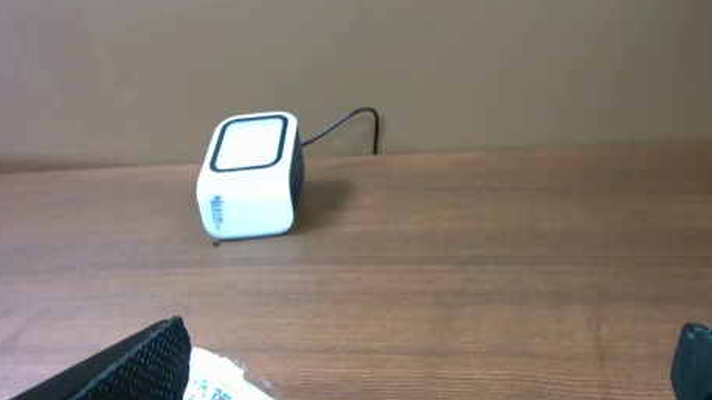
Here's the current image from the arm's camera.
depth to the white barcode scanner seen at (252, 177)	0.47 meters
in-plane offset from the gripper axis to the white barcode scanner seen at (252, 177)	0.17 meters left, 0.14 meters down
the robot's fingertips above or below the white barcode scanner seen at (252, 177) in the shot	below
